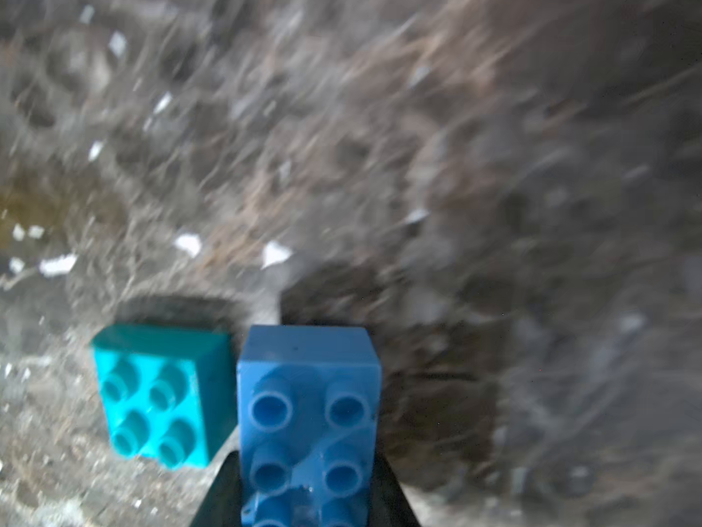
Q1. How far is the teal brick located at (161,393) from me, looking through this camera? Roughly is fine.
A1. About 8 centimetres

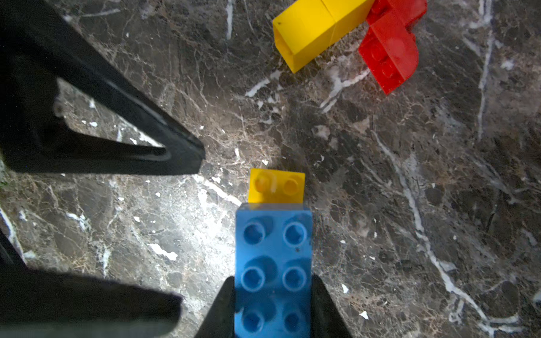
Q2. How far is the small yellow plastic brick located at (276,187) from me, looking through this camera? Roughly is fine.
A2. About 11 centimetres

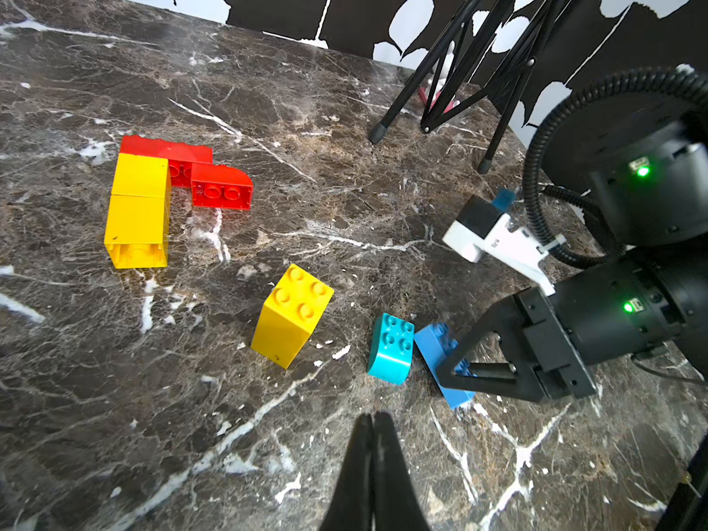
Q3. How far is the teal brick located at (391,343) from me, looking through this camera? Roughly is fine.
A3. About 25 centimetres

